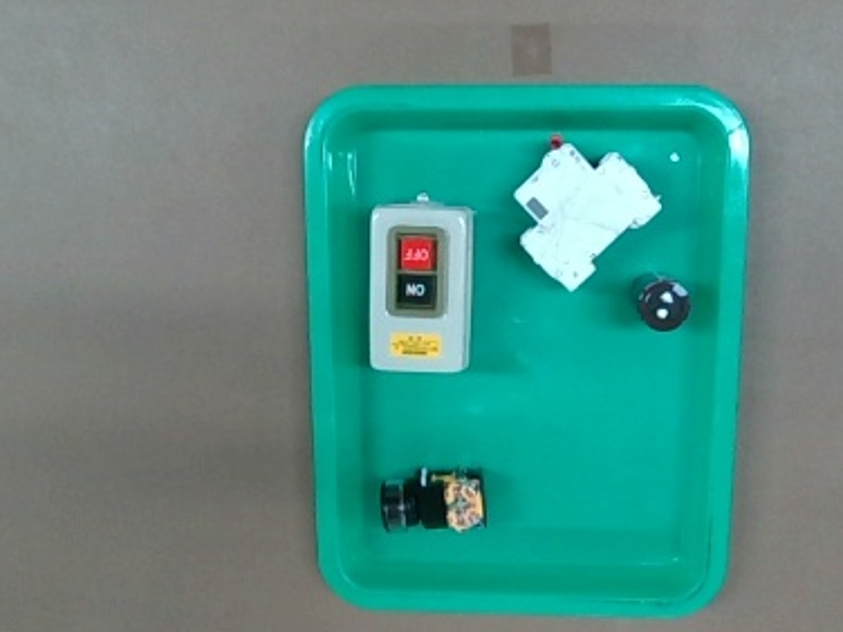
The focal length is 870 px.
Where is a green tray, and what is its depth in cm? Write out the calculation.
Position in the image: (597, 417)
Edges: (526, 86), (526, 610)
Span in pixels = 610 - 86 = 524 px
Physical span ≈ 33.0 cm
Distance from the camera = focal length × physical span / span in pixels = 870 × 33.0 / 524 = 54.8 cm
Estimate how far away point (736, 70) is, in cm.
52.0
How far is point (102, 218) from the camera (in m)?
0.560
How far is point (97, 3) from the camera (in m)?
0.535
